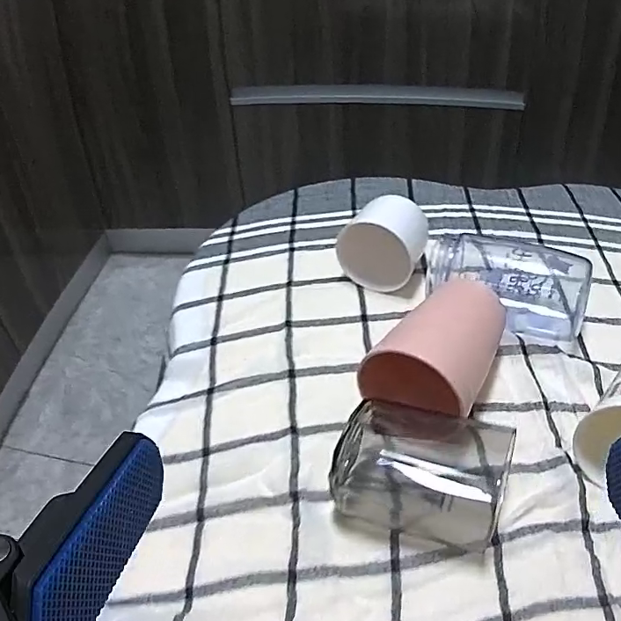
Operator: When a scanner sweeps this picture from top to bottom, does it reach the pink cup at <435, 348> earlier than the white cup at <383, 243>?
A. no B. yes
Robot: A. no
Operator: Which of the white cup at <383, 243> or the pink cup at <435, 348> has the larger y coordinate if y increases downward in the image?
A. the white cup B. the pink cup
Robot: B. the pink cup
